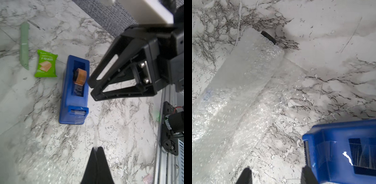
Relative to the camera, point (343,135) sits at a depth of 16.4 centimetres.
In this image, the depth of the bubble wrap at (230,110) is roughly 26.4 centimetres.
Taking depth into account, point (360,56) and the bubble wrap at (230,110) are 21.5 centimetres apart.
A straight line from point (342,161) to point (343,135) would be 2.4 centimetres long.
